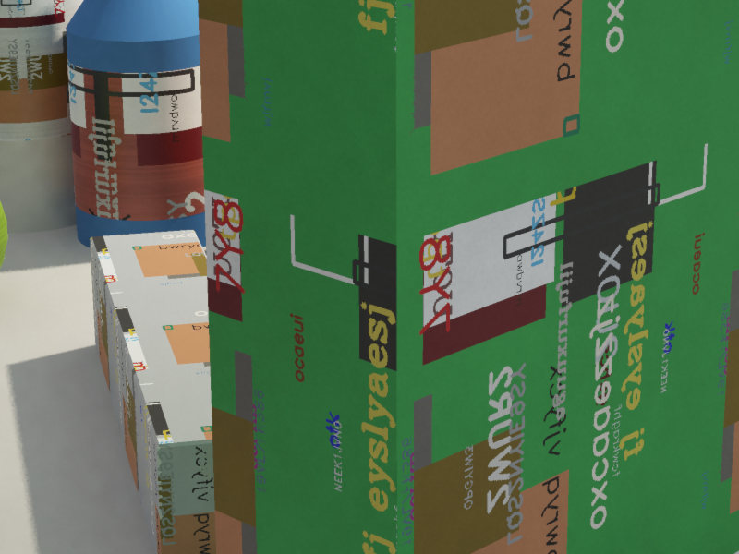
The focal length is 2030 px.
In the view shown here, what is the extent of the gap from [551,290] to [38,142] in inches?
18.30

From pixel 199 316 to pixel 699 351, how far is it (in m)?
0.214

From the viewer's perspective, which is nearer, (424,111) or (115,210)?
(424,111)

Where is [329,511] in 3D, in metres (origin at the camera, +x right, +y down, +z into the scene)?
(-0.008, 0.048, 0.416)

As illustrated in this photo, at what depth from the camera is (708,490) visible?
19.11 inches

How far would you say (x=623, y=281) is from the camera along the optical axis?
1.445ft

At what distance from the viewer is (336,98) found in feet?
1.266

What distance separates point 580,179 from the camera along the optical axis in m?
0.421

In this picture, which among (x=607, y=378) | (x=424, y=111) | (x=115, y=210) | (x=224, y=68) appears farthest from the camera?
(x=115, y=210)

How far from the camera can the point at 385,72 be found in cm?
37.5

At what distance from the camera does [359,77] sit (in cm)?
38.0

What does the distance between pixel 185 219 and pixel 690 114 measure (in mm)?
410

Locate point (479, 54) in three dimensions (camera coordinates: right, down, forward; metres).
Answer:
(0.021, -0.043, 0.389)

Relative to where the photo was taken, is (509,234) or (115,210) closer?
(509,234)

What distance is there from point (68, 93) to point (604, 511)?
45.3 cm

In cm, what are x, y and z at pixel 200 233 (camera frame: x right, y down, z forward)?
(-6.9, -1.8, 83.6)

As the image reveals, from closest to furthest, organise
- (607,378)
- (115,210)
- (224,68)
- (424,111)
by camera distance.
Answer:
(424,111) < (224,68) < (607,378) < (115,210)

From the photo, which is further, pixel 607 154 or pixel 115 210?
pixel 115 210

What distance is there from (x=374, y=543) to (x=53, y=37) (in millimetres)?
475

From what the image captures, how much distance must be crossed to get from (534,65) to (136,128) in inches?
16.87

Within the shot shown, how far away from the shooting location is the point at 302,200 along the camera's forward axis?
1.310ft

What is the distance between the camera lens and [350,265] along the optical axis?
39.4 centimetres

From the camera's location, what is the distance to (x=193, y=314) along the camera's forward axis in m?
0.641
